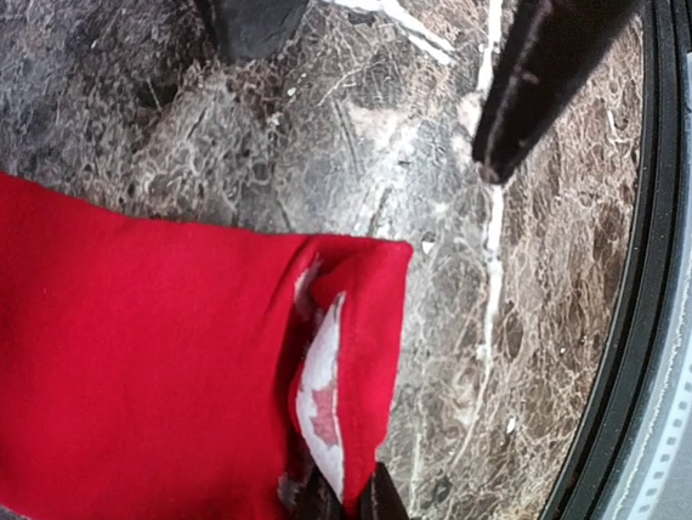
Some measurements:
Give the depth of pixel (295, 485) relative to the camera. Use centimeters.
8.9

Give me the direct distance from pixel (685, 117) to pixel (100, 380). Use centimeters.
29.9

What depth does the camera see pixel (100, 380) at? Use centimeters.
7.6

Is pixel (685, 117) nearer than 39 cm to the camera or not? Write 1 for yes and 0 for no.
1

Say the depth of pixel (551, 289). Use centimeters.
13.4

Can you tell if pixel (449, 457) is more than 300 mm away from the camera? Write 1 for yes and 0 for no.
0

